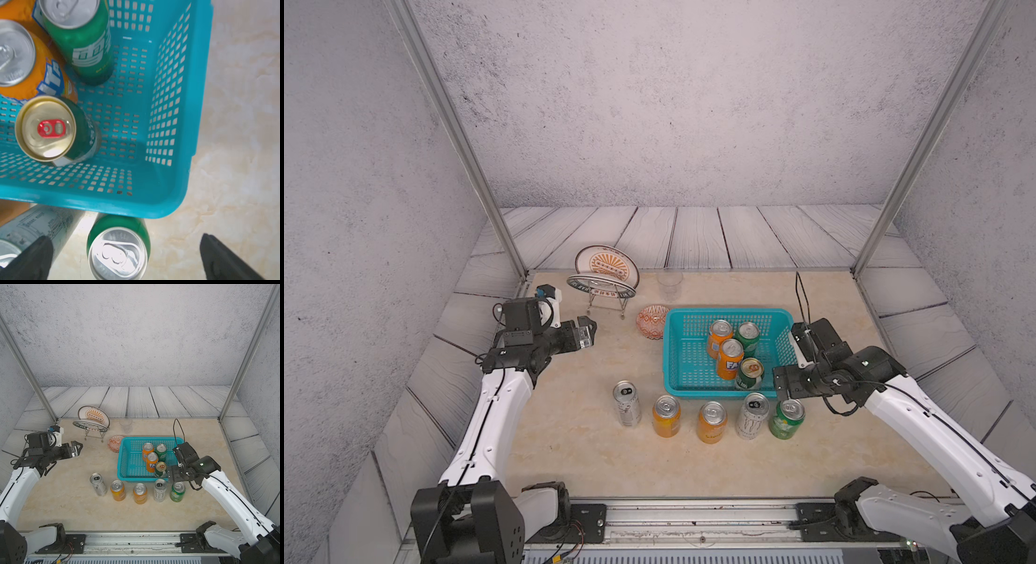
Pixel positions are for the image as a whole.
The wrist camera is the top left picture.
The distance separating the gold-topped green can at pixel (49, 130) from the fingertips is 10.3 cm.
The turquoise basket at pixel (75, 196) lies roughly 7.6 cm from the fingertips.
